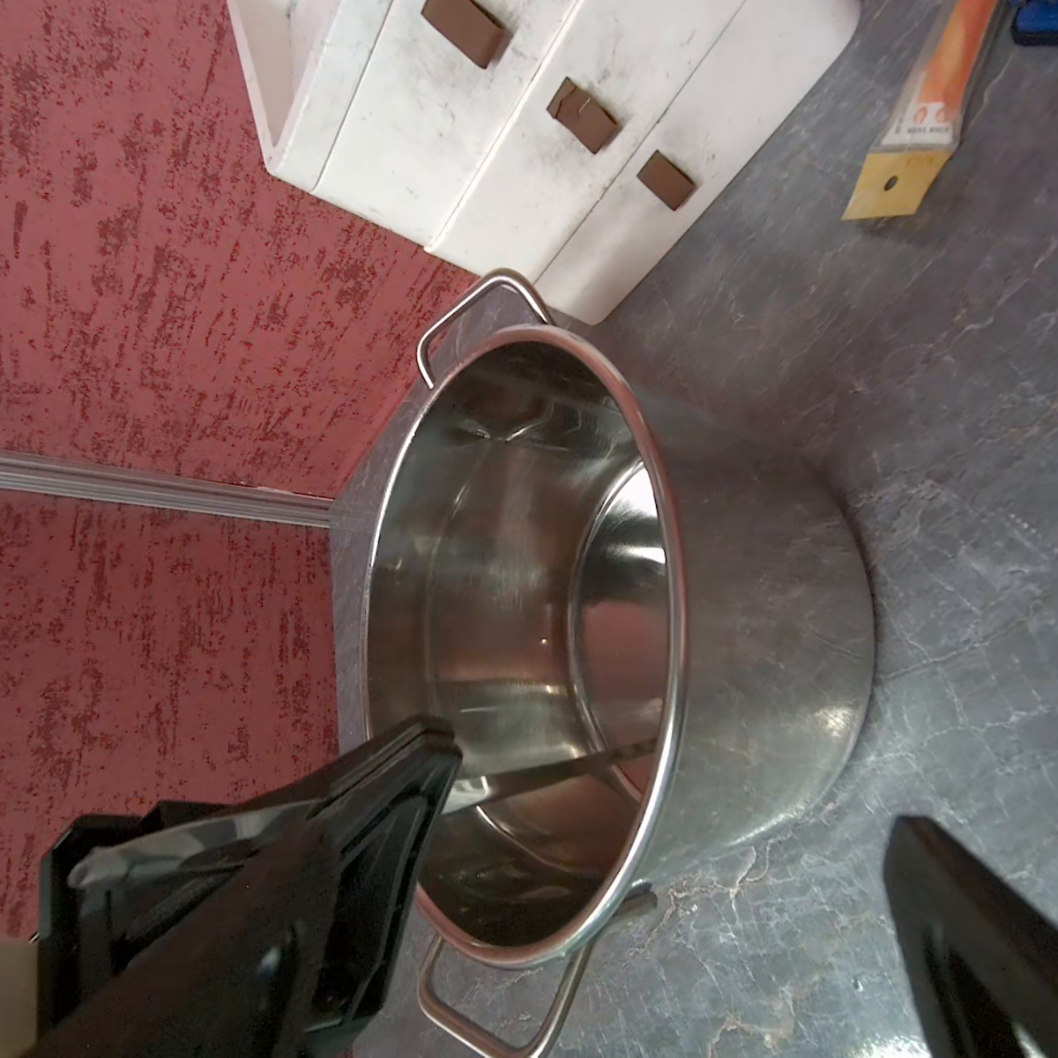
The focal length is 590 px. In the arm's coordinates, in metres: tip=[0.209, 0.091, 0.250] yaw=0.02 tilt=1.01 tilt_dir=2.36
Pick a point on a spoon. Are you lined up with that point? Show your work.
Spoon: at (562, 769)
Where the gripper would land if it went straight down: (1028, 729)
Gap right in the picture: about -0.257 m
Gap up in the picture: about -0.045 m
Picture right, in the arm's axes = (cos(yaw), sin(yaw)) = (cos(0.02), sin(0.02)) = (1.000, 0.020)
Picture up, in the arm's axes = (-sin(yaw), cos(yaw)) = (-0.020, 1.000)
Move = gap right * picture right + gap up * picture up = -0.257 * (1.000, 0.020) + (-0.045) * (-0.020, 1.000) = (-0.256, -0.050) m
New position = tip + move = (0.209, 0.091) + (-0.256, -0.050) = (-0.047, 0.041) m
Distance to move = sqrt((-0.256)^2 + (-0.050)^2) = 0.261 m
Lined up (within 0.02 m)? 0.261 >= 0.02, so no
